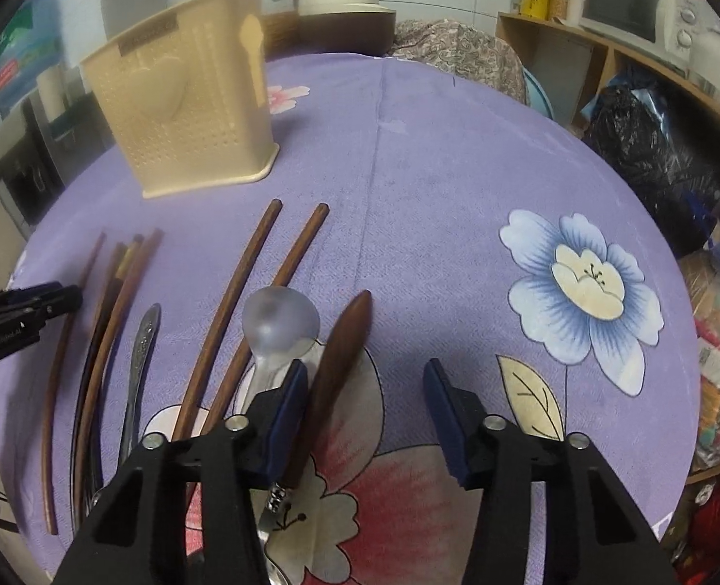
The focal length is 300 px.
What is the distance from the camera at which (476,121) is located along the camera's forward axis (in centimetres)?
27.7

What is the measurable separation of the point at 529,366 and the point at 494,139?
0.237 meters

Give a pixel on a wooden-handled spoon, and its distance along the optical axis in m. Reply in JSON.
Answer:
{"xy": [338, 361], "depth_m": 0.125}

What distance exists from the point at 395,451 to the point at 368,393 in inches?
1.10

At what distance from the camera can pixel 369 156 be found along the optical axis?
0.228 m

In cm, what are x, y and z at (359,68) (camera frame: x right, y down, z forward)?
(-0.4, -37.1, 39.3)

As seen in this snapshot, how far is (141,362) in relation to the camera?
127 millimetres

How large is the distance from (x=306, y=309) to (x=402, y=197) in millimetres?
105

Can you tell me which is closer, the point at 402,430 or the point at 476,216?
the point at 402,430

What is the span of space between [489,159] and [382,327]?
19.2 cm

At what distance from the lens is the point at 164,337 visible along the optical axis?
0.138m

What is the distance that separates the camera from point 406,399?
0.120 m

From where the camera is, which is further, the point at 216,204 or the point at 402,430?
the point at 216,204

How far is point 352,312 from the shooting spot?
5.45 inches

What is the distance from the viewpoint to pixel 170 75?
12.9 cm

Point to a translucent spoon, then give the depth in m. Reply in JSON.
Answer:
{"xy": [280, 324], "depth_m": 0.135}

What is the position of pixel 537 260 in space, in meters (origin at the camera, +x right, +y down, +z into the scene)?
(0.111, -0.020, 0.162)

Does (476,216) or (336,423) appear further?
(476,216)

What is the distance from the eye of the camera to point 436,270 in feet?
0.523
